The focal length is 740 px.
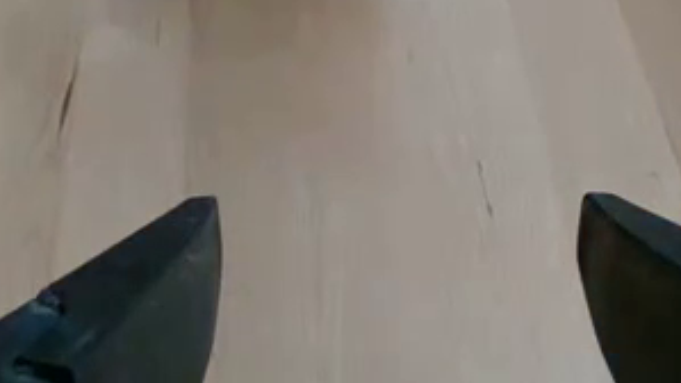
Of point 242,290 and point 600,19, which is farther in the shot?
point 600,19

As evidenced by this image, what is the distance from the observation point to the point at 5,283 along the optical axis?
26.9cm

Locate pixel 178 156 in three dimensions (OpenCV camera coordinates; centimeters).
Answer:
(-6.3, -1.4, 28.9)

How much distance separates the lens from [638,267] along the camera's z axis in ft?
0.295

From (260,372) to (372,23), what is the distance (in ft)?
0.492

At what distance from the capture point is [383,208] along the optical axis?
0.909 feet

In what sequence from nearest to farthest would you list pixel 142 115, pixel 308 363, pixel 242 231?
pixel 308 363, pixel 242 231, pixel 142 115

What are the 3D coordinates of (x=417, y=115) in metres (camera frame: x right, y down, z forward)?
(0.031, -0.031, 0.294)

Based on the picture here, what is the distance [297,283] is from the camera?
0.872 ft

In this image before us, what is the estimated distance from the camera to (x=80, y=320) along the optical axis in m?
0.070

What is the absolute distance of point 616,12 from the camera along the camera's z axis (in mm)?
312

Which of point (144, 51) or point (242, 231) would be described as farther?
point (144, 51)

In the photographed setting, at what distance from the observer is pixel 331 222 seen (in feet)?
0.904

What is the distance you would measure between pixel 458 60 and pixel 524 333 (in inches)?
4.44

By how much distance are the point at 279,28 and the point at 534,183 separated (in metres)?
0.124

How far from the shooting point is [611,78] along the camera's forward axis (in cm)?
29.8

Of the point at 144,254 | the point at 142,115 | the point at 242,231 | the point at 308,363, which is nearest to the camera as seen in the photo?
the point at 144,254

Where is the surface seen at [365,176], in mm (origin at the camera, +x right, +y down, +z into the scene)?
(9, -6, 283)

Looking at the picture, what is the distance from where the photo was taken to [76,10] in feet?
1.056

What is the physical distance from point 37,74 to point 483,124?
18.6cm

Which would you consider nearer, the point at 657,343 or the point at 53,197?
the point at 657,343

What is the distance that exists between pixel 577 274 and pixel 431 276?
5.1 cm
